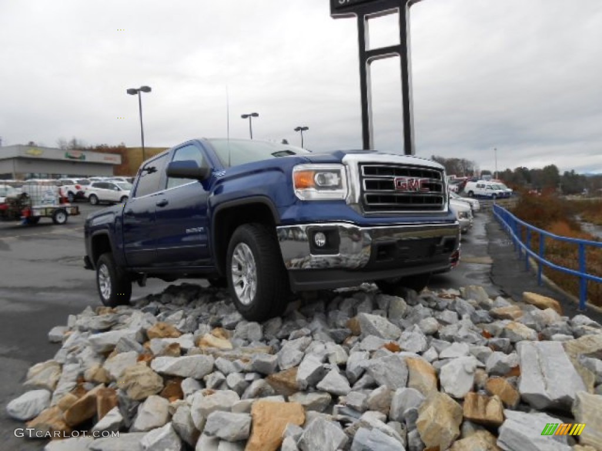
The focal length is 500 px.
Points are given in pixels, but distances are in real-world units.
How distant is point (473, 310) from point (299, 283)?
1.88 metres

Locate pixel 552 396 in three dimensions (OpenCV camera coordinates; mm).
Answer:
(1400, 949, 2783)

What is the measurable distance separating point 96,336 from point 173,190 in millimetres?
1778

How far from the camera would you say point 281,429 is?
282 centimetres

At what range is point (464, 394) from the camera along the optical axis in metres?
2.99

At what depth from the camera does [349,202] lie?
3984 mm

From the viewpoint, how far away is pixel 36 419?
11.7ft

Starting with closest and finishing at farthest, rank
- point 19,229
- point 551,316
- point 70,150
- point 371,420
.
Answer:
1. point 371,420
2. point 551,316
3. point 19,229
4. point 70,150

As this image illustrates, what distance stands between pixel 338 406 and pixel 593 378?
5.04 feet

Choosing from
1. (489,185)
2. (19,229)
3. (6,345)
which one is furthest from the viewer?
(489,185)

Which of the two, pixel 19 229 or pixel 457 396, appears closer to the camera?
pixel 457 396

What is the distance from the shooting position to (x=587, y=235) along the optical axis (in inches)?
862

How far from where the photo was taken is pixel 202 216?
498cm

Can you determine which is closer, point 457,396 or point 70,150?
point 457,396

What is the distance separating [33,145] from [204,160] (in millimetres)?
69433

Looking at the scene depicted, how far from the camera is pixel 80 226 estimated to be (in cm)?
2289

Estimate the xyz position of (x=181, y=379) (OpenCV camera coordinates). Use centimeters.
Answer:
(-87, 113, 367)

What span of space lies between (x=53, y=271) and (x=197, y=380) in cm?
905

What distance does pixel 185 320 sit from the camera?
4.99 metres

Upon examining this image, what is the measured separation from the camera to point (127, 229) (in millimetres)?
6352

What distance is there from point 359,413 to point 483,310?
2.54 metres

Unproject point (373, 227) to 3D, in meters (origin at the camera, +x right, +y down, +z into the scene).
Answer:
(0.56, 0.02, 3.93)

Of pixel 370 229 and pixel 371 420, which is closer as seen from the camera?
pixel 371 420
